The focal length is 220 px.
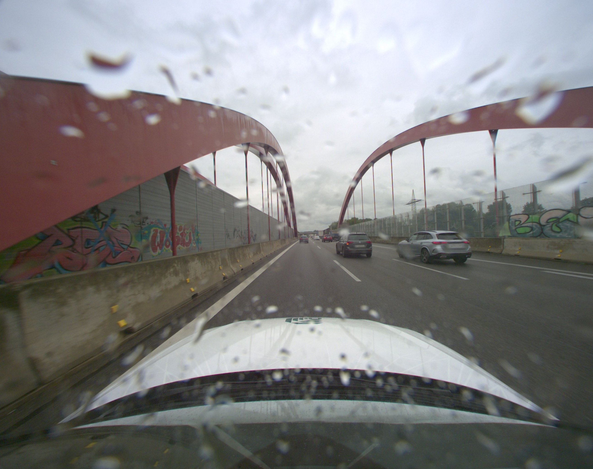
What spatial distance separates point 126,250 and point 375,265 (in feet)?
31.8

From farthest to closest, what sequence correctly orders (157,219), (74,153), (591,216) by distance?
1. (591,216)
2. (157,219)
3. (74,153)

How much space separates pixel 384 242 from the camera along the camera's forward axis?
34416 millimetres

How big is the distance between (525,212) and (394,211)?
23493mm

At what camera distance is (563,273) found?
7.74 m

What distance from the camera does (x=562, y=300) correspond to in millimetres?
4807

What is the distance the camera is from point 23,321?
221 cm

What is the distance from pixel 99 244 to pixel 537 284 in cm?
1225

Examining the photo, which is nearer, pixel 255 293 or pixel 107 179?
pixel 107 179

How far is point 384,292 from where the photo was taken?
18.8ft

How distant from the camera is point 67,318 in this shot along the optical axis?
2609 mm

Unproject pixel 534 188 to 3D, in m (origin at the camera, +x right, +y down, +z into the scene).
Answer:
(13.67, -2.57, 12.95)

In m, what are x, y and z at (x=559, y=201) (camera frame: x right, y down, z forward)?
(13.79, -1.67, 11.84)

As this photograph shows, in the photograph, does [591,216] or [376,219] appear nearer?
[591,216]

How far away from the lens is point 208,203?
12951 millimetres

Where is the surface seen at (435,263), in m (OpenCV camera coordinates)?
(6.23, 1.37, 10.22)

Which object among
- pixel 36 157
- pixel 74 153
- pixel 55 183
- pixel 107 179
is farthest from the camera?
pixel 107 179

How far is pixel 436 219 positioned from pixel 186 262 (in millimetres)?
24333

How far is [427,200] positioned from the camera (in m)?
26.9

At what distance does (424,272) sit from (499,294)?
307cm

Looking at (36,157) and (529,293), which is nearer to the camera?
(36,157)

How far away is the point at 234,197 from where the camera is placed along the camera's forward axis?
58.8 feet

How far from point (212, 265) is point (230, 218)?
10421 mm
